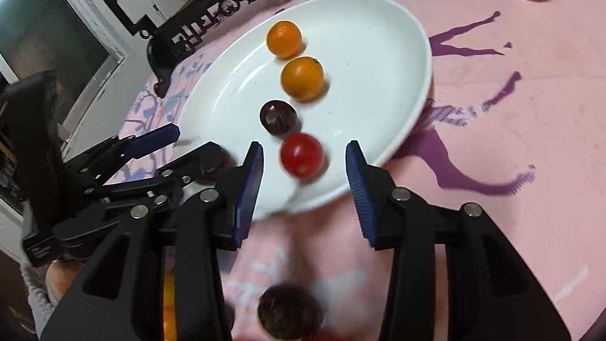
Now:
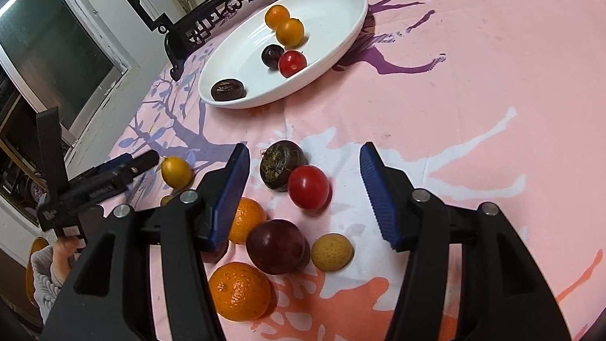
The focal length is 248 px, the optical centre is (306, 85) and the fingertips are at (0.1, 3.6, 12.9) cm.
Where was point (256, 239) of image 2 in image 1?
out of view
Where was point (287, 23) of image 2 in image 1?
[299, 65]
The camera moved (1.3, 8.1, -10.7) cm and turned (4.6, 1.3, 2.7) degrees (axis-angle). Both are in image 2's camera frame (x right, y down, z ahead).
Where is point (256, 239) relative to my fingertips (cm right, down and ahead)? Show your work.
In image 1: out of view, so can't triangulate
Estimated depth ≈ 13.0 cm
Right of the camera ≈ -3.1 cm
Down from the camera ≈ 9.5 cm
From the fingertips = (right, down, depth) - fingertips = (-3.1, 9.5, 13.0) - (0.1, 3.6, 12.9) = (-3.2, 5.9, 0.1) cm
Would the fingertips close on that exact spot? no
